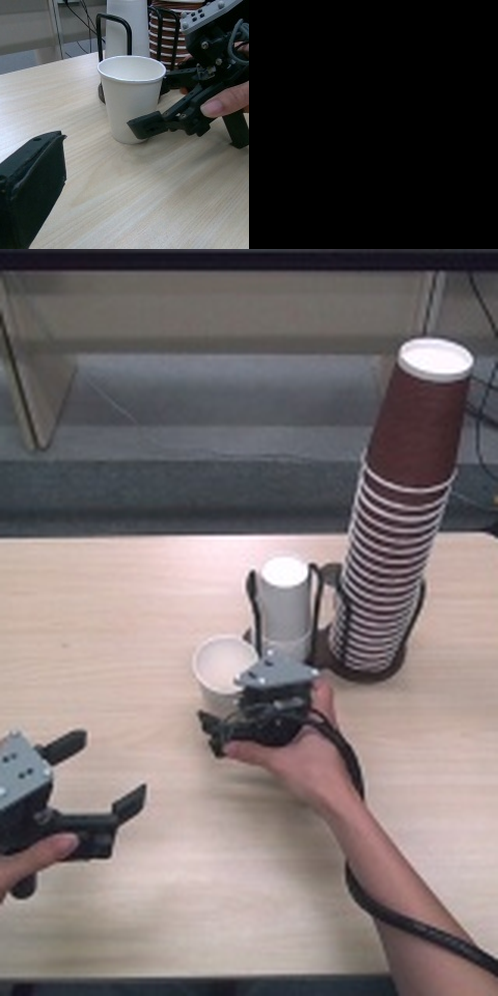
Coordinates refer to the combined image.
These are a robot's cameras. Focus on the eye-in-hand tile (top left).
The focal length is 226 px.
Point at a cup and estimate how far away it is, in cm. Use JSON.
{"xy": [131, 95], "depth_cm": 23.5}
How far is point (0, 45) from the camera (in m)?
1.346
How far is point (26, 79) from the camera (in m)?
0.419
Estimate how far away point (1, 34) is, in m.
1.327
